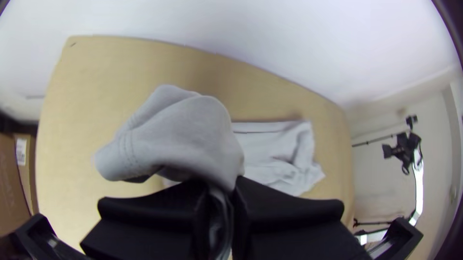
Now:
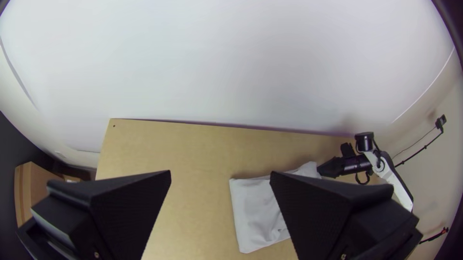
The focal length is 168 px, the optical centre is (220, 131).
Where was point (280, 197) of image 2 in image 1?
on the gripper
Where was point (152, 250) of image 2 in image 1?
hidden
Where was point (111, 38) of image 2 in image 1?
out of view
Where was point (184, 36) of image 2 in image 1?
out of view
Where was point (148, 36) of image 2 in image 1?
out of view
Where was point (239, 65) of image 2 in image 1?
out of view
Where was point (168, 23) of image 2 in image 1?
out of view
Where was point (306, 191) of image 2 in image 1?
on the gripper
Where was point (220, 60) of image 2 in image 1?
out of view
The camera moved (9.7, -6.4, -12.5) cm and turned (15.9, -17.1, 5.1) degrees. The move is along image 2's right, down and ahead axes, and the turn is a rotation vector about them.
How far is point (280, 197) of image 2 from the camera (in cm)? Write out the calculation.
In image 1: it moves with the camera, so can't triangulate
Depth ≈ 9.2 cm
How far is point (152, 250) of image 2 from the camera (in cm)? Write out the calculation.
In image 1: hidden, so can't triangulate
Depth ≈ 30.3 cm
